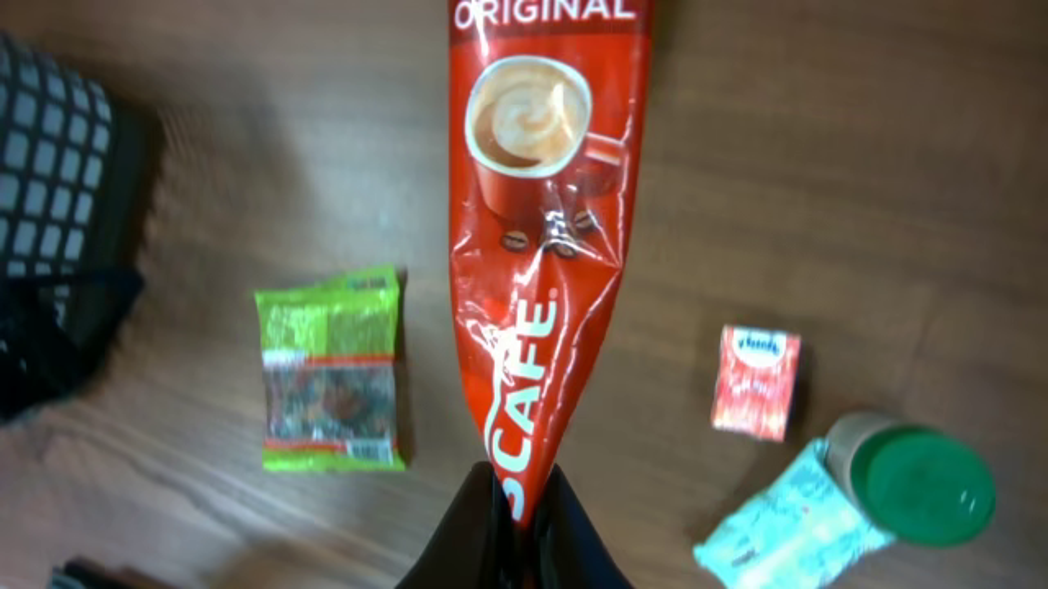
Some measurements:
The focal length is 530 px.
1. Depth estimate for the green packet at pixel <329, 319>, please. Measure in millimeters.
Maybe 488 mm.
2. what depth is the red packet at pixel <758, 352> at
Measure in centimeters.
About 37.8 cm from the camera.
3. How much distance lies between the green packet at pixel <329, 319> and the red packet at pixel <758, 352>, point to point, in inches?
14.3 in or so.
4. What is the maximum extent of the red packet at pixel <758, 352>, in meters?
Around 0.074 m, longest side.
